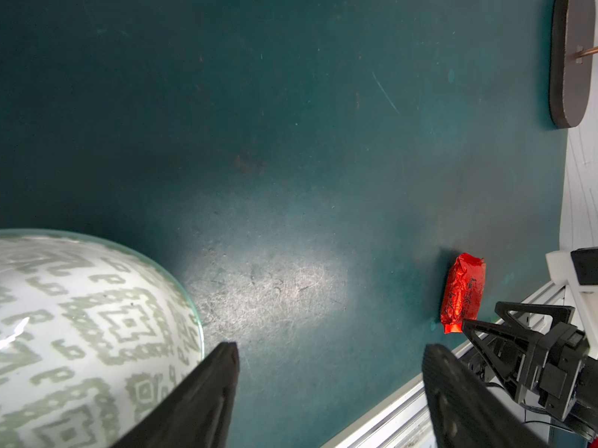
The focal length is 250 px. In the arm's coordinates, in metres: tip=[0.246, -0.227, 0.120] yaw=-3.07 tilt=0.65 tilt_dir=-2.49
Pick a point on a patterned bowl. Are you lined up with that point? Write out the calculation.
Patterned bowl: at (90, 335)
Going straight down, the gripper lands at: (252, 272)
Error right in the picture ≈ -0.088 m
Error up in the picture ≈ -0.014 m
Picture right, in the arm's axes = (cos(yaw), sin(yaw)) = (cos(-3.07), sin(-3.07)) = (-0.997, -0.072)
Picture up, in the arm's axes = (-sin(yaw), cos(yaw)) = (0.072, -0.997)
Move = error right × picture right + error up × picture up = -0.088 × (-0.997, -0.072) + (-0.014) × (0.072, -0.997) = (0.087, 0.020) m
Goal = tip + move = (0.246, -0.227) + (0.087, 0.020) = (0.333, -0.207) m
Distance to move = √(0.087² + 0.020²) = 0.089 m
Lined up (within 0.02 m)? 0.089 ≥ 0.02, so no
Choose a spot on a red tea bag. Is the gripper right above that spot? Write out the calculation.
Red tea bag: at (466, 276)
Going straight down, the gripper lands at: (252, 272)
Error right in the picture ≈ 0.242 m
Error up in the picture ≈ -0.040 m
Picture right, in the arm's axes = (cos(yaw), sin(yaw)) = (cos(-3.07), sin(-3.07)) = (-0.997, -0.072)
Picture up, in the arm's axes = (-sin(yaw), cos(yaw)) = (0.072, -0.997)
Move = error right × picture right + error up × picture up = 0.242 × (-0.997, -0.072) + (-0.040) × (0.072, -0.997) = (-0.244, 0.022) m
Goal = tip + move = (0.246, -0.227) + (-0.244, 0.022) = (0.002, -0.205) m
Distance to move = √((-0.244)² + 0.022²) = 0.245 m
Lined up (within 0.02 m)? 0.245 ≥ 0.02, so no
